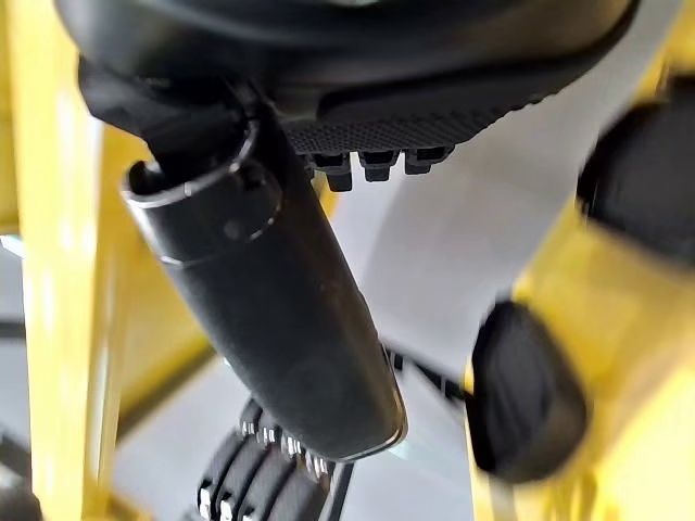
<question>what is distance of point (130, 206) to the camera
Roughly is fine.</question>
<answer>0.05 m</answer>
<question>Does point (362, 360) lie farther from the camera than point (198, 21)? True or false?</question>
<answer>True</answer>
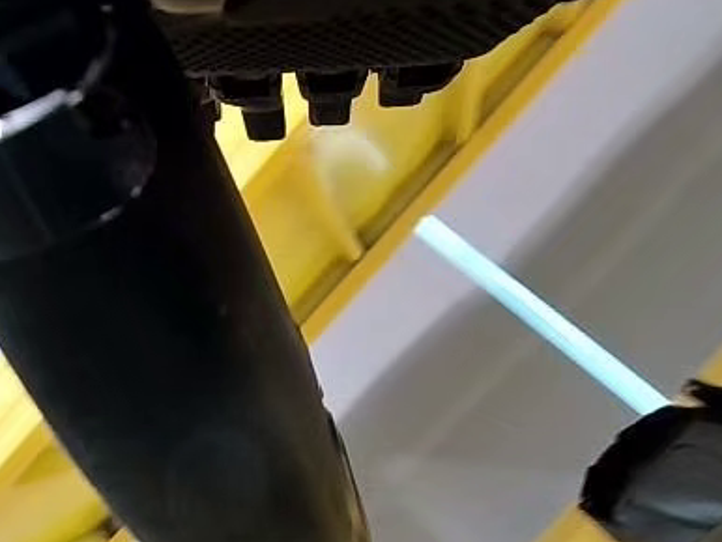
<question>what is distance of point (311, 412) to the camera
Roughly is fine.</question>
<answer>0.08 m</answer>
